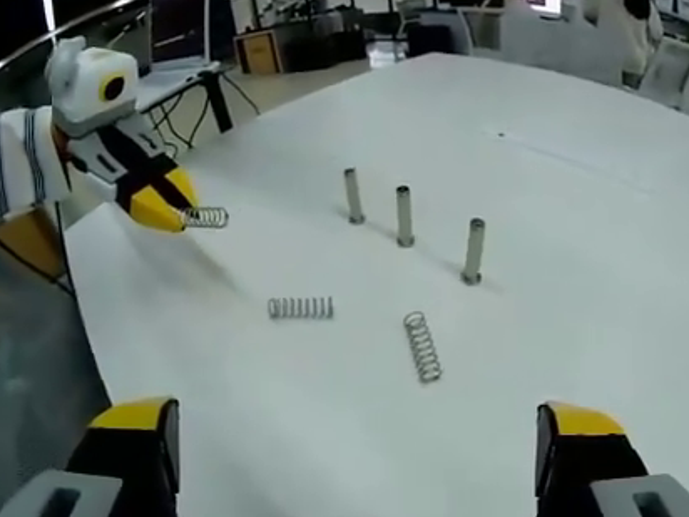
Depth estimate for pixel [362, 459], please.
187 mm

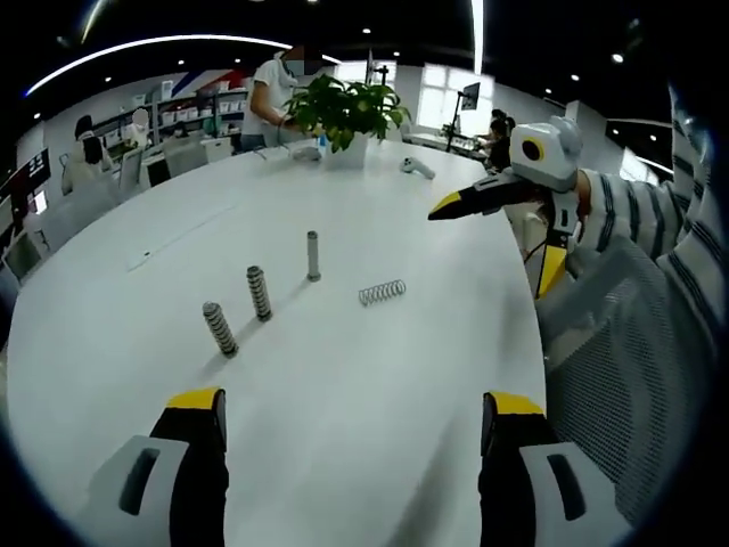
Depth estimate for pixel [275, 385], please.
172 mm

